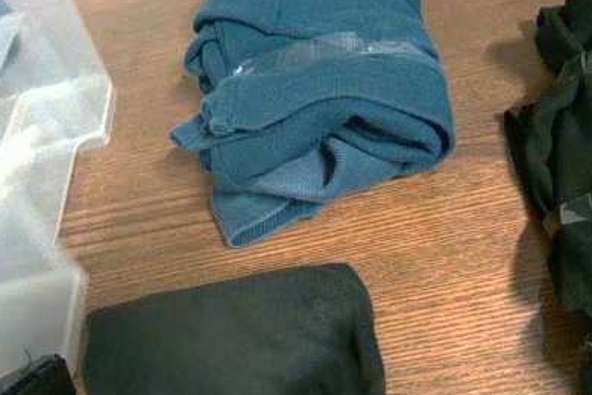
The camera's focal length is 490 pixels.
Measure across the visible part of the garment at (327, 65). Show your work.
True span ≈ 12.6 cm
Endpoints: (206, 98), (430, 38)
Span in the image = √((430 − 206)² + (98 − 38)²) = 232 px
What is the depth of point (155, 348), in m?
0.19
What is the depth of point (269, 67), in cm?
25.0
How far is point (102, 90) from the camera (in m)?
0.30
